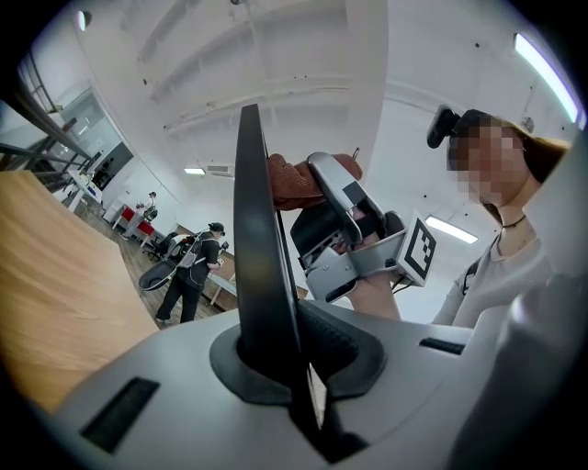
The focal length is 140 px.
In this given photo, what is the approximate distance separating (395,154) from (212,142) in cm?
450.3

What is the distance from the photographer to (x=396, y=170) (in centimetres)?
206.2

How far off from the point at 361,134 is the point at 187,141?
5425 mm

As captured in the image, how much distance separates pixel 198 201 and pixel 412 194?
707.8 centimetres

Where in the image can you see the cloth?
(296, 181)

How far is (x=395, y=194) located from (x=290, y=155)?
2379 mm

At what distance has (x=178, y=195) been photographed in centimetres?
475.5

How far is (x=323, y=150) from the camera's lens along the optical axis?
2418 millimetres

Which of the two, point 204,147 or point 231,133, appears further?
point 204,147

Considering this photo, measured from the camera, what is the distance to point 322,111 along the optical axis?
1.810 metres

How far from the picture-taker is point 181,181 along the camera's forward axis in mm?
4730

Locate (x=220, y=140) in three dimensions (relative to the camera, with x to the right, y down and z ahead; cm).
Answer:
(-199.8, -255.7, 314.1)

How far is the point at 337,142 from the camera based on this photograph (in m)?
2.174

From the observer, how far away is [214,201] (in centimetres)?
504.7

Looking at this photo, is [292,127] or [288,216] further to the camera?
[288,216]

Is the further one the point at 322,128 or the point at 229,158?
the point at 229,158

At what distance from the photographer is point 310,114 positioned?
1915 mm

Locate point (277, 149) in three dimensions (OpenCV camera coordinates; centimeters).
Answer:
(-33.7, -189.1, 280.8)
